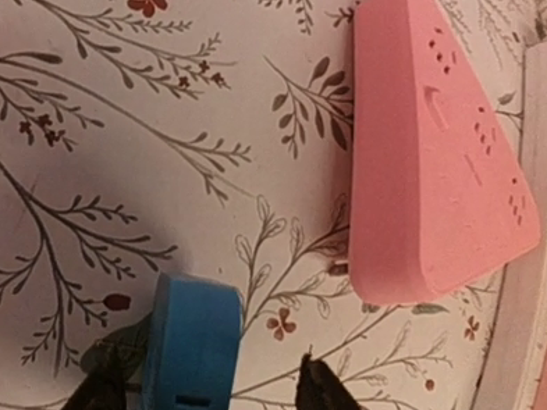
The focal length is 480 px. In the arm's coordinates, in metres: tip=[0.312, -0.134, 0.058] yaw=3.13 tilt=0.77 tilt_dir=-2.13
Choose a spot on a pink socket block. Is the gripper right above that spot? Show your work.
Pink socket block: pixel (444, 210)
Where the gripper would land: (212, 380)
Error right in the image ≈ 0.094 m
Error up in the image ≈ 0.037 m
Image right, in the arm's axes = (cos(yaw), sin(yaw)) = (cos(3.13), sin(3.13)) = (-1.000, 0.012)
Image up, in the arm's axes = (-sin(yaw), cos(yaw)) = (-0.012, -1.000)
Move = error right × image right + error up × image up = 0.094 × (-1.000, 0.012) + 0.037 × (-0.012, -1.000) = (-0.094, -0.036) m
Goal = tip + move = (0.312, -0.134) + (-0.094, -0.036) = (0.218, -0.170) m
Length of the move = √((-0.094)² + (-0.036)²) = 0.101 m
Lined up (within 0.02 m)? 0.101 ≥ 0.02, so no
